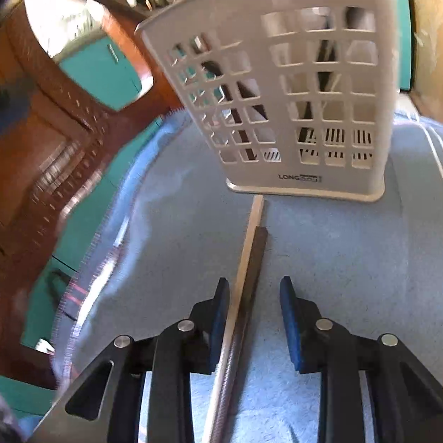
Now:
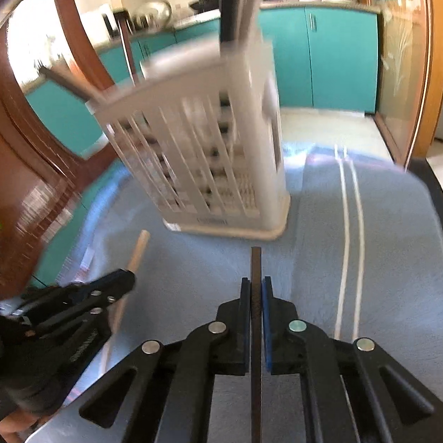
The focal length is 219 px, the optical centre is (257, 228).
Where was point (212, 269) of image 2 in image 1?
[304, 238]
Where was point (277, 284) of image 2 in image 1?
[390, 259]
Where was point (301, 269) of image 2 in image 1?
[412, 237]
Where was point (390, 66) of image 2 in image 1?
[424, 43]
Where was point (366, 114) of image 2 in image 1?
[401, 91]
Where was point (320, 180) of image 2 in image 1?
[409, 141]
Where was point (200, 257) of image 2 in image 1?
[284, 223]
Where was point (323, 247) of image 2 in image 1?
[429, 213]
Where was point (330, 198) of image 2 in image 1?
[424, 161]
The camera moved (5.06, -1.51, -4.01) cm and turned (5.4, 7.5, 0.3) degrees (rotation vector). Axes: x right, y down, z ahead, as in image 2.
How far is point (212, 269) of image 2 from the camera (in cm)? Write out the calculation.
In image 1: (304, 238)
Lens distortion: small
With the camera's turn undone = (304, 238) rotated by (-5.4, -7.5, -0.3) degrees = (275, 258)
Disparity in x = 275 - 212 = 63 px
Pixels from centre = 275 - 257 = 18 px
Depth = (focal length * move right - pixels from centre * move ahead) / disparity = (219 * 5.06 - 18 * (-4.01)) / 63 = (1108.14 - (-72.18)) / 63 = 1180.32 / 63 = 18.7 cm
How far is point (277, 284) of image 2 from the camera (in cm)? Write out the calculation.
In image 1: (390, 259)
Lens distortion: too large to triangulate
Estimated depth: about 16.3 cm
